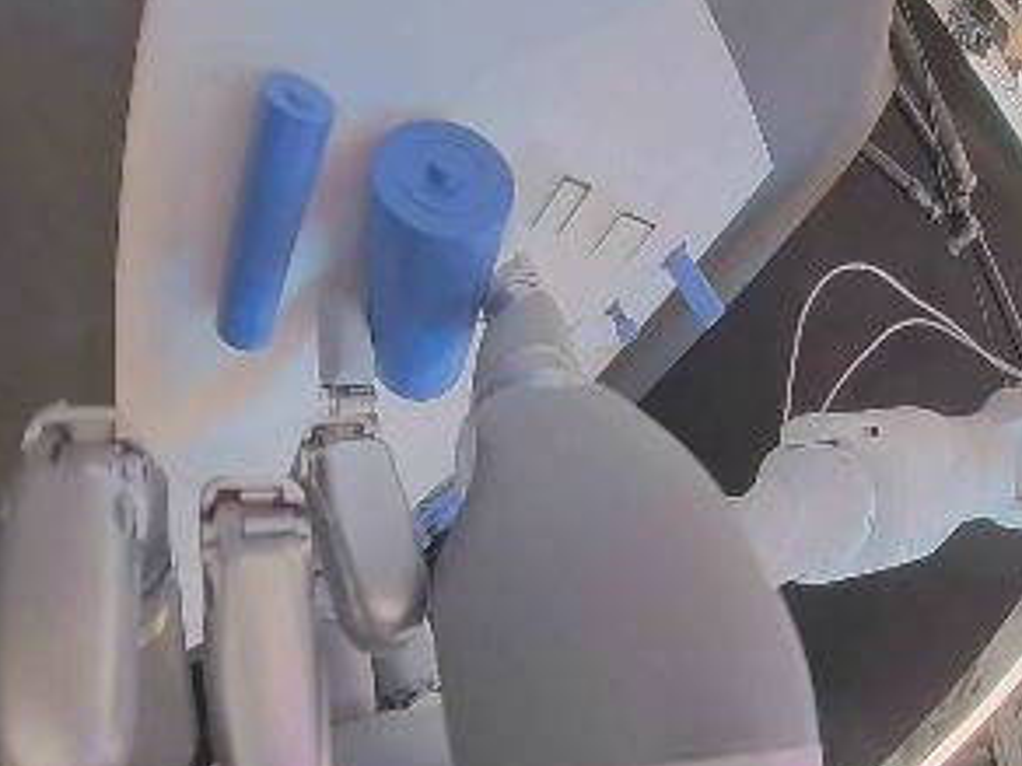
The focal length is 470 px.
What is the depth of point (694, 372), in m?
0.730
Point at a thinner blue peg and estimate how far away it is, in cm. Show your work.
Location: (274, 215)
Endpoints: (246, 351), (303, 77)
Size in the image = √((303 - 246)² + (351 - 77)²) = 280 px
True size ≈ 4.9 cm
Distance = focal length · true size / size in the image = 470 · 4.9 / 280 = 8.2 cm
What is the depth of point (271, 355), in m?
0.133
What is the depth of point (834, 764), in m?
0.737
